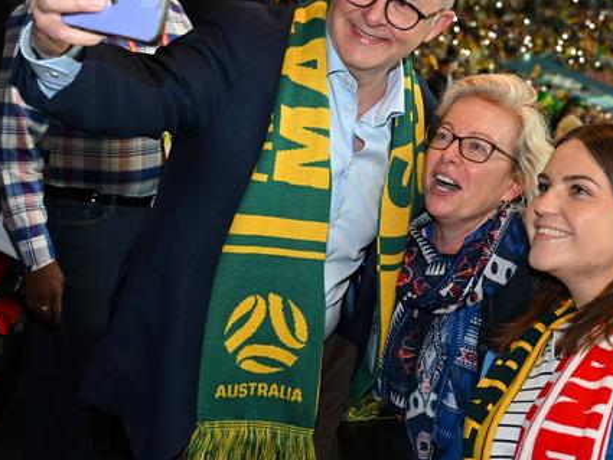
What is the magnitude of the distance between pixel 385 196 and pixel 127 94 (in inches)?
25.1

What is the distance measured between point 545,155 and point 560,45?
95.0 ft

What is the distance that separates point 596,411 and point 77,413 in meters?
1.73

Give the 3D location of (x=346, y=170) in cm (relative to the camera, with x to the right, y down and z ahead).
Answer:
(7, -10, 196)

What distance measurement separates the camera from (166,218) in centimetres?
178

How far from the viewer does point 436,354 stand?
2269 millimetres

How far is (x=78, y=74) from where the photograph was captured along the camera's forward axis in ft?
4.75

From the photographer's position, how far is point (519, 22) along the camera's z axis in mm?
31354

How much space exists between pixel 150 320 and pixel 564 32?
30.5 meters

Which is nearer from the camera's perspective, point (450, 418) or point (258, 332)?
point (258, 332)

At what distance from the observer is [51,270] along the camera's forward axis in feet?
8.77

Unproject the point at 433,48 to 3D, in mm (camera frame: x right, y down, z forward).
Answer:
(2784, -3986, 24992)

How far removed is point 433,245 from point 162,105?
0.86 m

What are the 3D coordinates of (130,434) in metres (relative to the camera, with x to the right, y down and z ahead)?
(-0.29, 0.33, 1.85)

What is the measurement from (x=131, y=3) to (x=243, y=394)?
0.79 metres

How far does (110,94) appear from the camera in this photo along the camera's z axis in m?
1.50

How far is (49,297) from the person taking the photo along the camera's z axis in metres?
2.70

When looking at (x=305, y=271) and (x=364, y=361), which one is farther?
(x=364, y=361)

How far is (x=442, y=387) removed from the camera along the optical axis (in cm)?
221

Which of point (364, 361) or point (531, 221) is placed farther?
point (364, 361)

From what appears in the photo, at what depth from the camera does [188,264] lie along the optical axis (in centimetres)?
176
